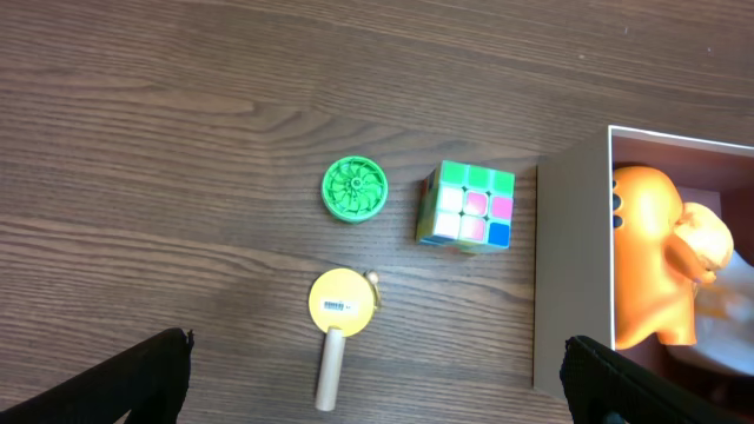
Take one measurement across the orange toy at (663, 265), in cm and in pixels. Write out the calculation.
Real span ~ 12.9 cm
Endpoints: (662, 172), (665, 342)
Apparent span = sqrt((665 - 662)**2 + (342 - 172)**2) = 170 px
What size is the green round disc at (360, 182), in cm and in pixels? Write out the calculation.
Real span ~ 5.2 cm
Endpoints: (331, 212), (377, 165)
Apparent span = sqrt((377 - 331)**2 + (212 - 165)**2) = 66 px
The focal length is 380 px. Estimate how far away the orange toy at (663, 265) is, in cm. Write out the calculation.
Distance = focal length * real span / apparent span = 380 * 12.9 / 170 = 28.8 cm
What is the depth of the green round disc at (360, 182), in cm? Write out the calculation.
Distance = focal length * real span / apparent span = 380 * 5.2 / 66 = 29.9 cm
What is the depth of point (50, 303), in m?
0.274
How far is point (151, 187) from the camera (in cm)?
29.8
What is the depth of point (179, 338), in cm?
9.1
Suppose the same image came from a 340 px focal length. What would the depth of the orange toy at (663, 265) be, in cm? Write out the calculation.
Distance = focal length * real span / apparent span = 340 * 12.9 / 170 = 25.8 cm
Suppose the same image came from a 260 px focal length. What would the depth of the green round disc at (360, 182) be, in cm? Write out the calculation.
Distance = focal length * real span / apparent span = 260 * 5.2 / 66 = 20.5 cm
